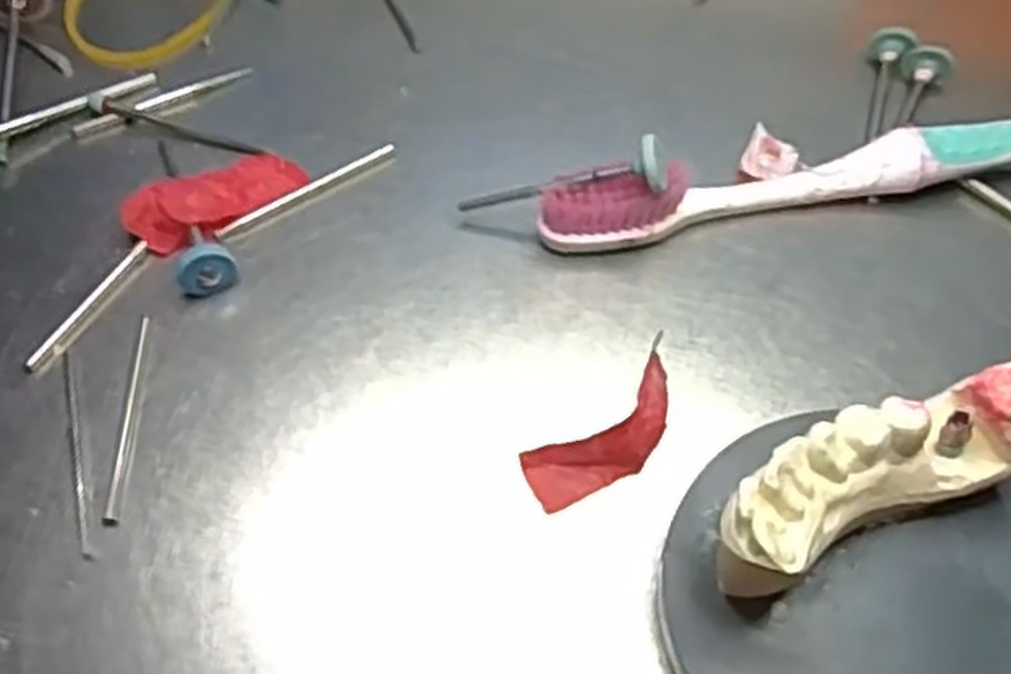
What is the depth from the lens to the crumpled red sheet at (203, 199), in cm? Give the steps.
Opposite edges: (127, 235), (283, 158)
Real size across the line of sight ≈ 3.8 cm
Size in pixels = √((283 − 127)² + (235 − 158)²) = 174 px
Focal length ≈ 1010 px
Distance from the camera = focal length × real size ÷ size in pixels = 1010 × 3.8 ÷ 174 = 22.1 cm
